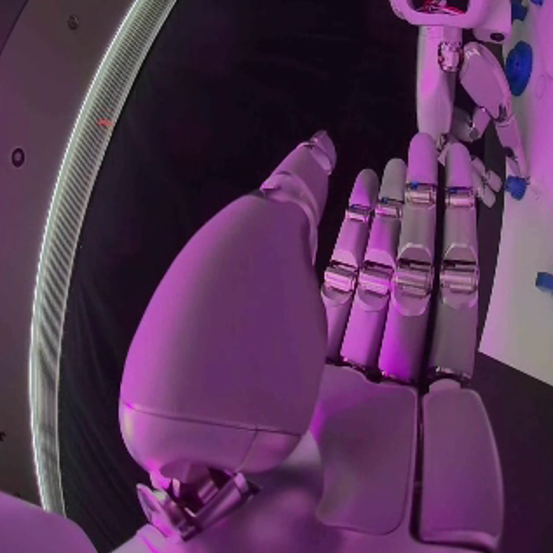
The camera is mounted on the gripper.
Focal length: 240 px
Q1. How far is the spot at pixel (116, 292) located from the spot at pixel (171, 149) in m? Format: JSON
A1. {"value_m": 0.524}

Q2. What's nearer the camera in this picture, the spot at pixel (215, 161) or the spot at pixel (128, 126)? Format: JSON
A2. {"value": "spot at pixel (215, 161)"}

Q3. Which would the camera see as farther away: the spot at pixel (105, 187) or the spot at pixel (171, 149)? Format: JSON
A3. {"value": "spot at pixel (105, 187)"}

Q4. I want to know how far the spot at pixel (116, 292) is from the camera. (in m) Format: JSON
A4. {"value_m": 0.877}

Q5. Report the point-to-point distance between the spot at pixel (105, 187) and the spot at pixel (145, 126). (in m) Format: JSON
A5. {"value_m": 0.334}

